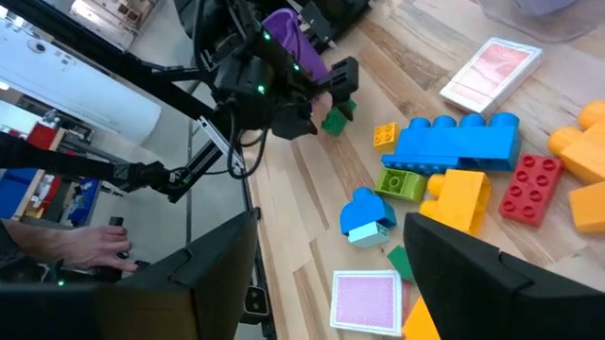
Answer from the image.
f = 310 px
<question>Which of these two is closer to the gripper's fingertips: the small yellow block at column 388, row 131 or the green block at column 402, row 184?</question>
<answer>The green block.</answer>
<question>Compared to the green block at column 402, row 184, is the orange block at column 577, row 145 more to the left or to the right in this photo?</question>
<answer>Right.</answer>
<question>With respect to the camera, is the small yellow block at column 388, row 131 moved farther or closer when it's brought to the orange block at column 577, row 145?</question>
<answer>Closer.</answer>
